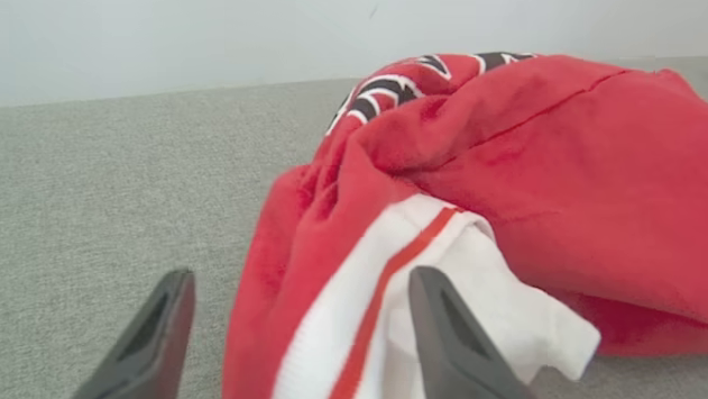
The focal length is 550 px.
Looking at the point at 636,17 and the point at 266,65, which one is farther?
the point at 636,17

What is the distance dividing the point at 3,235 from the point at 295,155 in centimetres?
14.3

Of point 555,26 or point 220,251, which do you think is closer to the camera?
point 220,251

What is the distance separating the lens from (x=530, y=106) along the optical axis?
19.1cm

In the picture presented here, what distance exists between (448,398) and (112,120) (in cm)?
29.2

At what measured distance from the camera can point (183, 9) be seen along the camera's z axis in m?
0.49

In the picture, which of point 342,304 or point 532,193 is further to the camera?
point 532,193

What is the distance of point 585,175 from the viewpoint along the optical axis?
7.65 inches

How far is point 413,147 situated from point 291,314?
0.07 m

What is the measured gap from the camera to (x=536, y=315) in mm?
142

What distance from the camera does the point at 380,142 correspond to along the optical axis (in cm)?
15.1

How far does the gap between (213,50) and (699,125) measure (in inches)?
16.29

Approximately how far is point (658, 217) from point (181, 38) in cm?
43.1

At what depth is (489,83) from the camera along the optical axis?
18.0cm

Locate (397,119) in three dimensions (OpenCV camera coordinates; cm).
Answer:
(1.1, -2.2, 15.4)

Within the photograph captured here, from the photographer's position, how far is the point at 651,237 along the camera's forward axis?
0.19m

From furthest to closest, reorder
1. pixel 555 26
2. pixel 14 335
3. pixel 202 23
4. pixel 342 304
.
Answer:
pixel 555 26
pixel 202 23
pixel 14 335
pixel 342 304

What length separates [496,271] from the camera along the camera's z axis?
14.7cm

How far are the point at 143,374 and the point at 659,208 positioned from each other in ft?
0.59

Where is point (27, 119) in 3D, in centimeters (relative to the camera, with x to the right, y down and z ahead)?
(-19.4, -4.8, 31.0)

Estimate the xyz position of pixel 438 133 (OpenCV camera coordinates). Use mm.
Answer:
(23, -19, 161)

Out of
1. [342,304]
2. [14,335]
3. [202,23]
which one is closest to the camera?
[342,304]

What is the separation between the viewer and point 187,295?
0.315 feet
